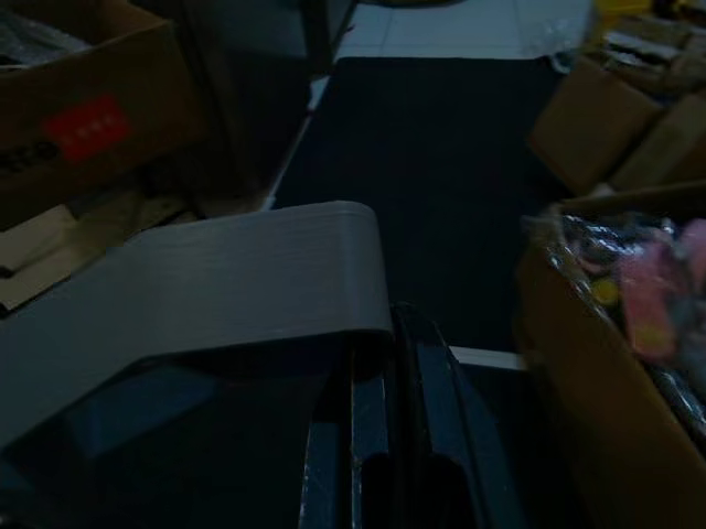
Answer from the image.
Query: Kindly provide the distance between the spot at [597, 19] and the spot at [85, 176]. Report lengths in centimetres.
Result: 135.8 centimetres
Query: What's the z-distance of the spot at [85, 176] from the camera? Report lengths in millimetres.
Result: 635 millimetres
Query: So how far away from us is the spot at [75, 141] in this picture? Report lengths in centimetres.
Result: 59.9 centimetres
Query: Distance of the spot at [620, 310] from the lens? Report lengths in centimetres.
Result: 50.7 centimetres
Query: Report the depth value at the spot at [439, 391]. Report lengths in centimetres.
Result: 6.9 centimetres
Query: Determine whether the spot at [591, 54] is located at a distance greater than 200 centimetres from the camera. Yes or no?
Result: no
